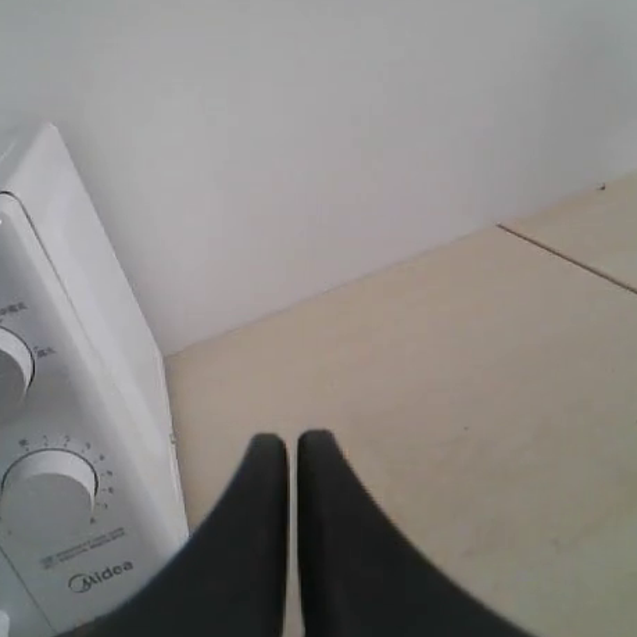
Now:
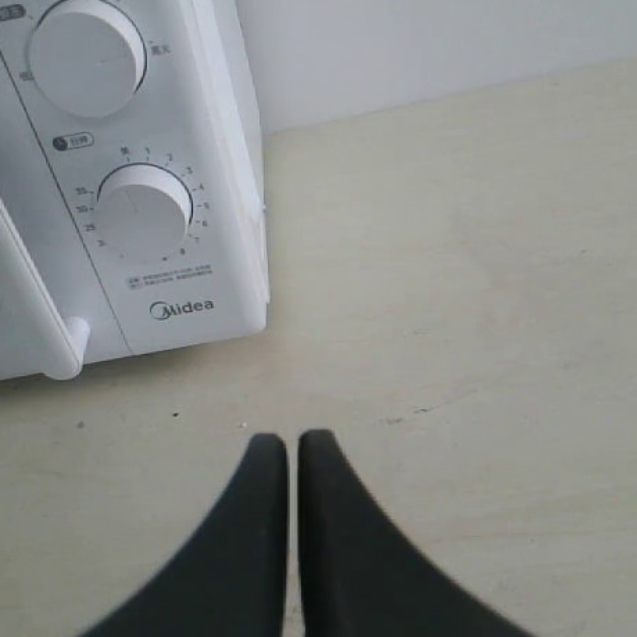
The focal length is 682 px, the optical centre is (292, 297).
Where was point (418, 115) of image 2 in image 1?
[303, 316]
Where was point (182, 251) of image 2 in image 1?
[92, 521]
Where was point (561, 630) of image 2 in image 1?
out of view
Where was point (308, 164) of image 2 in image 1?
[210, 380]
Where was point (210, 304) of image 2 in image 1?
[128, 565]
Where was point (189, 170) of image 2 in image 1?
[88, 445]
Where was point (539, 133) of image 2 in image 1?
[408, 318]
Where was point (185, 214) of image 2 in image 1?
[89, 489]
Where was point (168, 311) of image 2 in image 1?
[88, 582]
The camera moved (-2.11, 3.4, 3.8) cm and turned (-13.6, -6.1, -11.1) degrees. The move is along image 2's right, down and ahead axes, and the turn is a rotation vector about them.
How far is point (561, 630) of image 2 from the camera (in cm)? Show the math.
In image 1: out of view, so can't triangulate
Depth by eye ≈ 25.1 cm
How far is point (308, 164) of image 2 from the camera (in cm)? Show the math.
In image 1: (210, 380)
Lens distortion: small
With the camera's turn undone = (210, 380) rotated by (13.6, 6.1, 11.1) degrees = (284, 208)
Disparity in y = 208 − 164 = 44 px
Pixels from centre = 208 − 297 = -89 px
Depth = (focal length × move down − pixels from centre × move ahead) / disparity = (682 × 3.4 − (-89) × 3.8) / 44 = (2318.8 − (-338.2)) / 44 = 2657 / 44 = 60.4 cm
